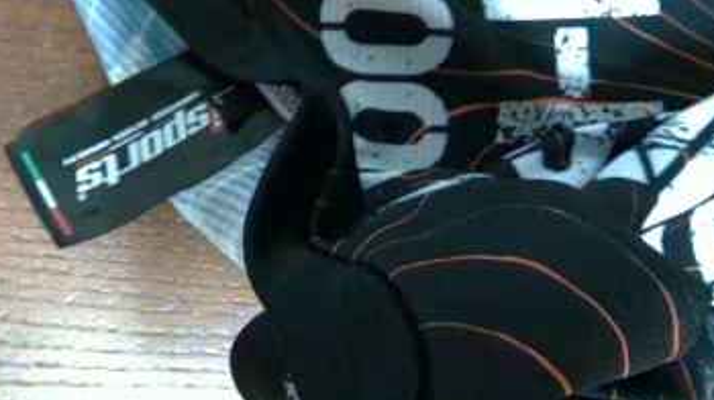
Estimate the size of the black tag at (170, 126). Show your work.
Real size ≈ 5.4 cm
Endpoints: (28, 198), (254, 85)
Size in pixels = √((254 − 28)² + (198 − 85)²) = 253 px
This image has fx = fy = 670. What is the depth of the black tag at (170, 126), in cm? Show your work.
Depth = focal length × real size ÷ size in pixels = 670 × 5.4 ÷ 253 = 14.3 cm
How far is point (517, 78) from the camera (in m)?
0.149
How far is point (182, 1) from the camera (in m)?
0.135
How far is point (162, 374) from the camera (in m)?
0.156
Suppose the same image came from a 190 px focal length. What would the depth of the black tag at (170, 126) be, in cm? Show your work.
Depth = focal length × real size ÷ size in pixels = 190 × 5.4 ÷ 253 = 4.1 cm
